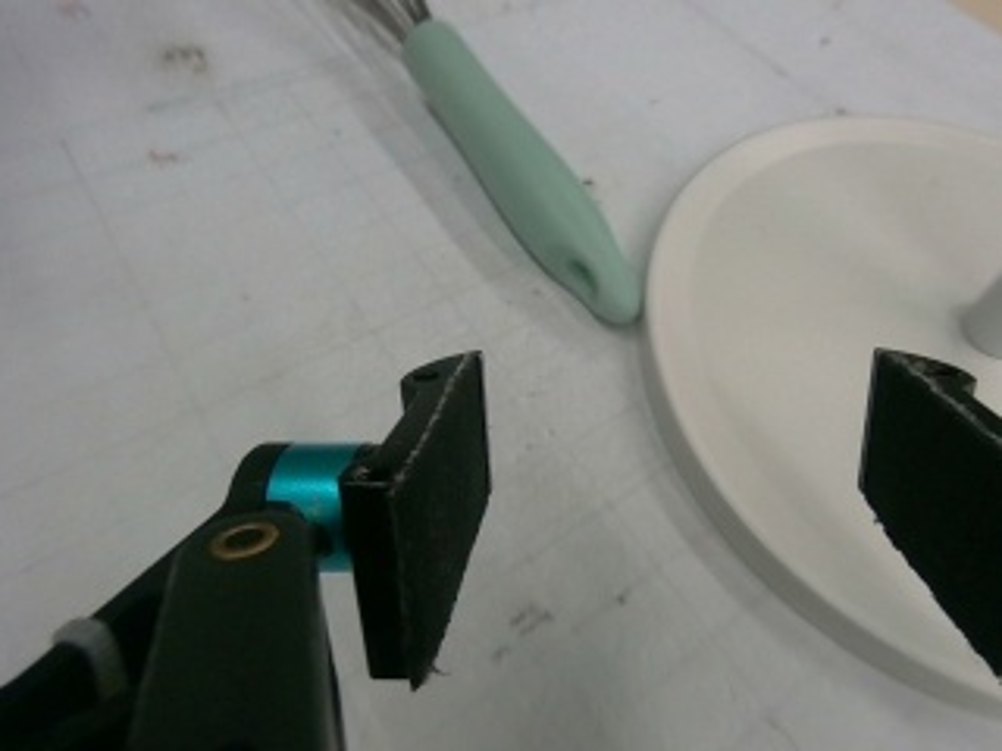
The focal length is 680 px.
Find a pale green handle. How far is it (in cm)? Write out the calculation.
Pixel: (530, 183)
Edges: (489, 196), (554, 153)
Size in the image = √((554 − 489)² + (196 − 153)²) = 78 px
True size ≈ 2.5 cm
Depth = focal length × true size / size in the image = 680 × 2.5 / 78 = 21.8 cm
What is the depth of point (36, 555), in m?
0.147
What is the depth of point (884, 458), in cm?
10.0
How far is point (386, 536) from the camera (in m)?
0.067
